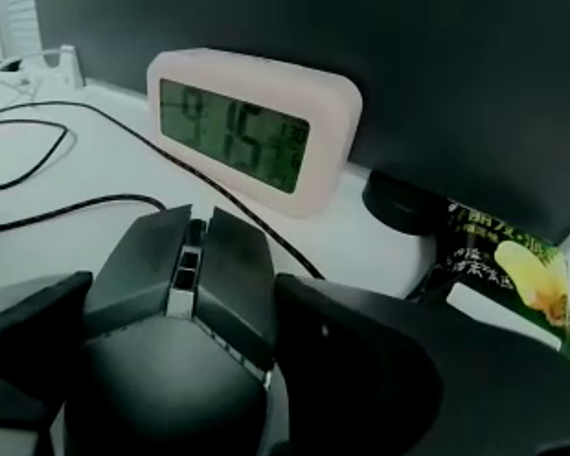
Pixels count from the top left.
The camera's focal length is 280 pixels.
Input: Compute the depth of the pink clock at column 250, row 133 in camera coordinates. Give it in inches. No need to be exact. Answer in JSON.
Output: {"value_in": 6}
Input: Compute the depth of the surface at column 387, row 168 in camera coordinates. Give it in inches. No need to be exact. Answer in JSON.
Output: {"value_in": 7}
Input: Compute the depth of the surface at column 17, row 10 in camera coordinates. Give it in inches. No need to be exact. Answer in JSON.
Output: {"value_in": 11}
Input: Compute the depth of the surface at column 243, row 335 in camera coordinates. Give it in inches. No need to be exact. Answer in JSON.
Output: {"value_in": 4}
Input: Compute the depth of the surface at column 102, row 359 in camera coordinates. Give it in inches. No need to be exact. Answer in JSON.
Output: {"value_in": 3}
Input: Compute the depth of the surface at column 381, row 164 in camera coordinates. Give it in inches. No need to be exact. Answer in JSON.
Output: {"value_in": 7}
